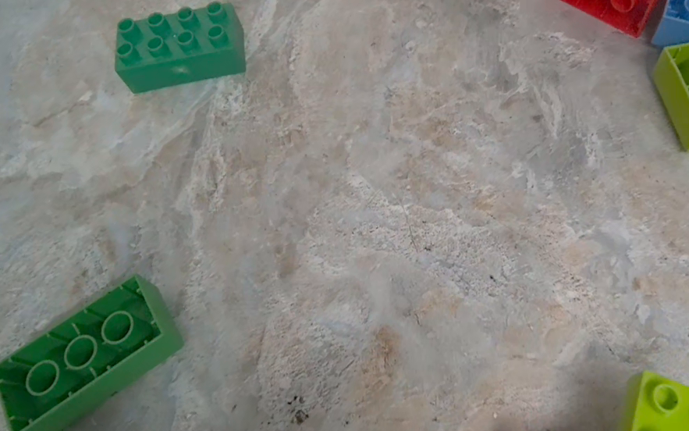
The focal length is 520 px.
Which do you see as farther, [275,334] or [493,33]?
[493,33]

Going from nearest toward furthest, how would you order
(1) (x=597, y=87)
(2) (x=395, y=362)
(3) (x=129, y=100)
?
(2) (x=395, y=362) → (1) (x=597, y=87) → (3) (x=129, y=100)

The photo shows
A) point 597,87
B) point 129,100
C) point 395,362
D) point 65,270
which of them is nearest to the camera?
point 395,362

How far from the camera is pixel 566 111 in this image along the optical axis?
253mm

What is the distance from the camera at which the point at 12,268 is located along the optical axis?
28.2cm

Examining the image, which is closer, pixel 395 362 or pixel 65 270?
pixel 395 362

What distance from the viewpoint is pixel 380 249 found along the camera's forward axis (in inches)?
9.72

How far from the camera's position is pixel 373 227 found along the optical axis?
0.252m

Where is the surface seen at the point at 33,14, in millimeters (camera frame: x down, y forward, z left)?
(-115, 353, 183)

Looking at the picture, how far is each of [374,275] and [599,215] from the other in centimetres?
10.8

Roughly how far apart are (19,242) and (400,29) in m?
0.216

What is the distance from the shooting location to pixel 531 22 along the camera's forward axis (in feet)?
0.914

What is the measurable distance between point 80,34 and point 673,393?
0.352 meters

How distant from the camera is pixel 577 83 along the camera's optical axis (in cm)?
25.8

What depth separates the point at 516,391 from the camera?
0.210m

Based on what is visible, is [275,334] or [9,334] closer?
[275,334]

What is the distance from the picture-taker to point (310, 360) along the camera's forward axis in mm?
234

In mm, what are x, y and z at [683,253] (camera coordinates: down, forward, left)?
(17, 213, -152)

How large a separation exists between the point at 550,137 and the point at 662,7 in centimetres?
9.4

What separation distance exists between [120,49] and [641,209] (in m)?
0.274

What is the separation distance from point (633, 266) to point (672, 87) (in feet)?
0.283

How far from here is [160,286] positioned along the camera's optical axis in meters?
0.262

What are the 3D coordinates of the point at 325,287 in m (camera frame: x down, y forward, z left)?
(0.031, 0.245, 0.007)
